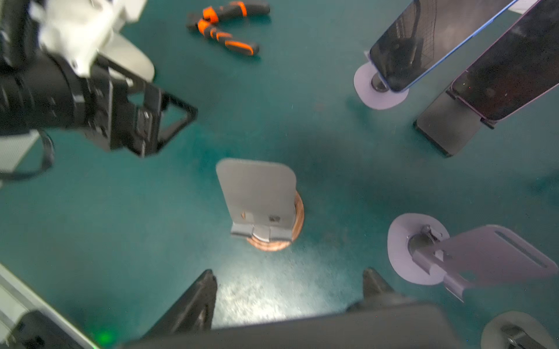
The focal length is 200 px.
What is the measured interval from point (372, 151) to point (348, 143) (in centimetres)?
3.7

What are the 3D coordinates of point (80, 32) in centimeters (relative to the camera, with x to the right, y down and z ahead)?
(-17.7, -10.8, 16.7)

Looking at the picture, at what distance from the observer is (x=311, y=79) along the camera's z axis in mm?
328

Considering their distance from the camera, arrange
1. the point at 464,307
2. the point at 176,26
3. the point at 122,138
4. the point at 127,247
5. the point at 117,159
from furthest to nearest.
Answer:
the point at 176,26 → the point at 117,159 → the point at 127,247 → the point at 464,307 → the point at 122,138

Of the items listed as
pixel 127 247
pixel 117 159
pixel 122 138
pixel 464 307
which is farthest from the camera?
pixel 117 159

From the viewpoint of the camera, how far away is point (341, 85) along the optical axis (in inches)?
12.70

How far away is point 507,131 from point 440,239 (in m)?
0.191

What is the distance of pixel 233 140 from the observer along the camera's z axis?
0.312m

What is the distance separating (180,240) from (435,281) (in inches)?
13.69

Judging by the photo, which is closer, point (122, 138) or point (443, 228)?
point (122, 138)

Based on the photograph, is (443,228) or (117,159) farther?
(117,159)

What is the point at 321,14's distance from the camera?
0.358 metres

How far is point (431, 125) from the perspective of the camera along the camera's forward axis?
11.53 inches

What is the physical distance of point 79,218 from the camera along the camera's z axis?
11.85 inches

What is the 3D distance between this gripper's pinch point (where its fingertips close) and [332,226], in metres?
0.194

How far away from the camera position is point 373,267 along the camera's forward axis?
0.261 meters

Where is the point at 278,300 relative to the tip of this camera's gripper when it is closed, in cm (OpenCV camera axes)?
(-1.1, 11.2, 16.4)

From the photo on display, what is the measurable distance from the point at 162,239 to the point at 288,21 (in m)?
0.400

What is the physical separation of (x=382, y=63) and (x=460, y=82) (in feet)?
0.321

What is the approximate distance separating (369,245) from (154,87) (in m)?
0.303

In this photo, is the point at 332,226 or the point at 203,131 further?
the point at 203,131

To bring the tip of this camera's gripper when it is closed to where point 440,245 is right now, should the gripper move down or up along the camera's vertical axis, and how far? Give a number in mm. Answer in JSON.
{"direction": "down", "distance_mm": 22}

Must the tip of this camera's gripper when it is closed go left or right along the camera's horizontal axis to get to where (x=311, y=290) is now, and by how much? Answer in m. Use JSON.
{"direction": "right", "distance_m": 0.033}

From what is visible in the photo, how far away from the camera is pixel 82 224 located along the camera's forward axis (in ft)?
0.979

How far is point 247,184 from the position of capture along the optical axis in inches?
6.70

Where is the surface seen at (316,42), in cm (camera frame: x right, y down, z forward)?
(4.9, -20.7, 34.5)

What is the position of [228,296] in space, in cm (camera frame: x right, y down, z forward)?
(-8.0, 16.1, 26.3)
